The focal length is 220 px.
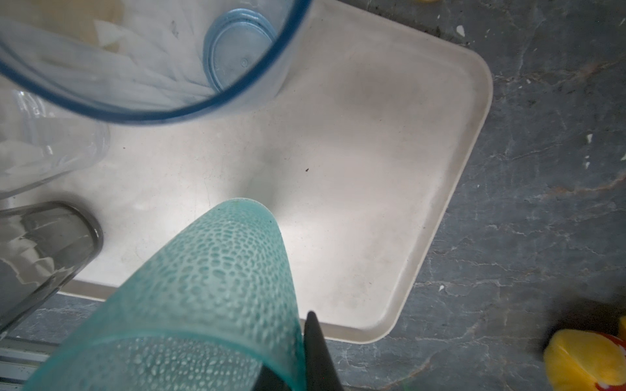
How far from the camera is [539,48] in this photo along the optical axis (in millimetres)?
180

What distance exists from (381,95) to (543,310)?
311 mm

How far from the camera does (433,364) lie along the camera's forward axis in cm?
27.6

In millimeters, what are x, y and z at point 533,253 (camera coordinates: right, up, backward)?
(250, -57, -237)

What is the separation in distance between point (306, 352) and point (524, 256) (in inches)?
11.54

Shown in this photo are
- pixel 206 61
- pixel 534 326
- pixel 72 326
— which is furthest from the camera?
pixel 534 326

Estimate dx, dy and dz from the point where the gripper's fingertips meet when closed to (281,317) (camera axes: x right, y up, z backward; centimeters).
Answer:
(-0.7, 1.4, 2.5)

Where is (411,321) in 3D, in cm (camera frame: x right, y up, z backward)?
(12.8, -13.6, -25.5)

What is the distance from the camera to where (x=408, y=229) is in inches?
8.52

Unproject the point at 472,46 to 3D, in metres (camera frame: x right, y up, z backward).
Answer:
(0.139, 0.113, -0.178)

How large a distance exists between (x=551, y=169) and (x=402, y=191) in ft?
0.483

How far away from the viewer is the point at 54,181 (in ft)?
0.613

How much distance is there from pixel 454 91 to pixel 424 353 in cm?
27.7

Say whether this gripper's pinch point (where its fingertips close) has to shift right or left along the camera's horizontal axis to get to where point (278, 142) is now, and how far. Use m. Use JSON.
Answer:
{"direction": "left", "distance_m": 0.020}

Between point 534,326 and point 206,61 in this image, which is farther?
point 534,326

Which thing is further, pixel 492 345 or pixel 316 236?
pixel 492 345

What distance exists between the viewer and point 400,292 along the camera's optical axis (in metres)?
0.231

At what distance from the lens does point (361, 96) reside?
0.180m

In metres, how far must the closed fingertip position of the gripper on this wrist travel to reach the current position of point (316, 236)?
0.120

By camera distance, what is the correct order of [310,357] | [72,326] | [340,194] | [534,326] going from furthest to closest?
[534,326], [72,326], [340,194], [310,357]

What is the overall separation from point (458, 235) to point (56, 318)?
1.400ft

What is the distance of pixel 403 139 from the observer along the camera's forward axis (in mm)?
192

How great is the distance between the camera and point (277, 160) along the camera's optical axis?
191 millimetres

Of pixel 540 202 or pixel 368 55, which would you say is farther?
pixel 540 202

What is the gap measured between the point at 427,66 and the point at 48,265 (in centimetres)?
31.2

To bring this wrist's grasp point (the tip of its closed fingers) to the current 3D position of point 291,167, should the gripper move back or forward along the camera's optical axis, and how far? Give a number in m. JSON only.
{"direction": "forward", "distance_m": 0.098}

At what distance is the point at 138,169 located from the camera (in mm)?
188
